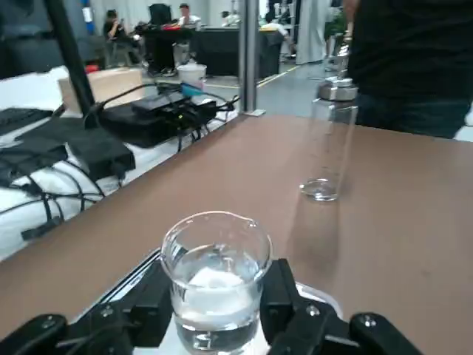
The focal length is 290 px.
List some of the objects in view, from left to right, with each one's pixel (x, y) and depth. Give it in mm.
black keyboard: [11, 119], 725 mm
black electronic device: [19, 158], 523 mm
black electronic device: [28, 44], 606 mm
black electronic device: [103, 155], 517 mm
cardboard box: [106, 84], 894 mm
black electronic device: [145, 123], 620 mm
black electronic device: [160, 14], 5725 mm
white bucket: [194, 74], 712 mm

